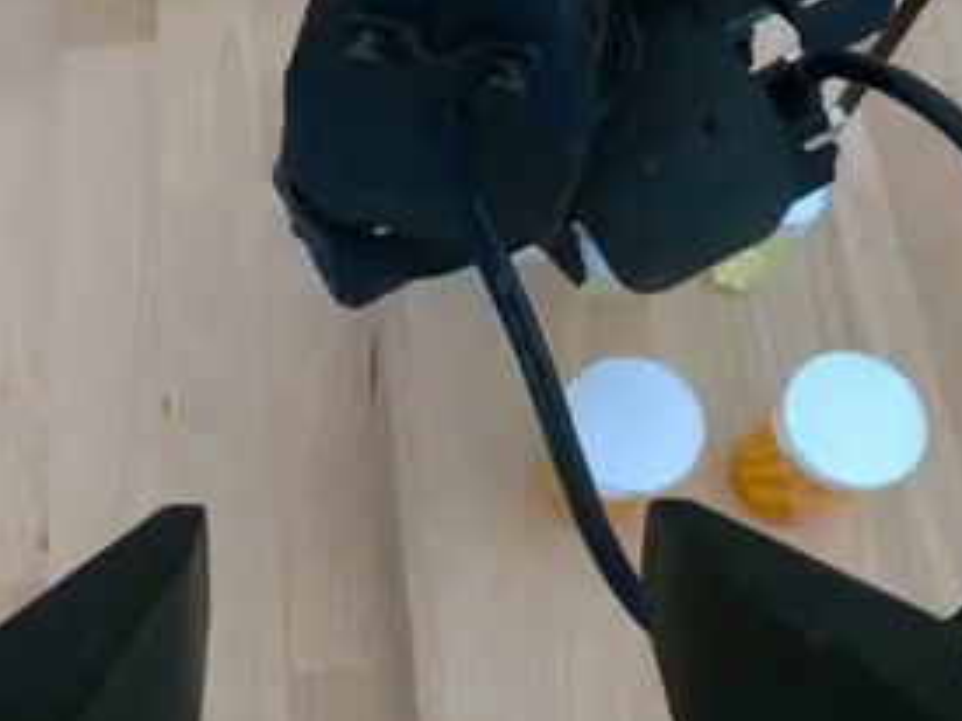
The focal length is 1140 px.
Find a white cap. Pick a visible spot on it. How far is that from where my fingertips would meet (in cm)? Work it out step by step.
Where the fingertips would meet: pixel (434, 553), depth: about 10.9 cm
White cap: pixel (855, 414), depth: about 35.5 cm
Forward = object depth - fingertip depth = 35.5 - 10.9 = 24.6 cm
Right of the fingertips: about 15.7 cm
Down from the fingertips: about -0.1 cm
Straight-line distance = sqrt(forward^2 + right^2 + down^2) = sqrt(24.6^2 + 15.7^2 + (-0.1)^2) = 29.2 cm
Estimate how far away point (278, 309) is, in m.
0.50
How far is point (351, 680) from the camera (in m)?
0.44
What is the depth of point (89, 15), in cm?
56.2
